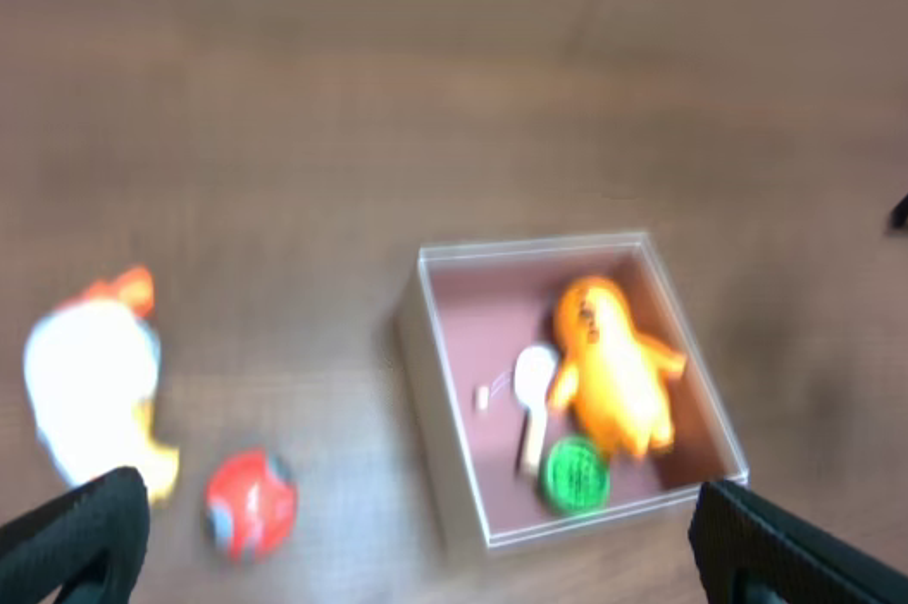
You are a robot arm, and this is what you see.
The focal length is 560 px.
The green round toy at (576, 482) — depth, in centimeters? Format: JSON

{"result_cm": 41.0}

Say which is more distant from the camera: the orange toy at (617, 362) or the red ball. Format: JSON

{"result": "orange toy"}

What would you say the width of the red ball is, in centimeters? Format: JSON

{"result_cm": 5.1}

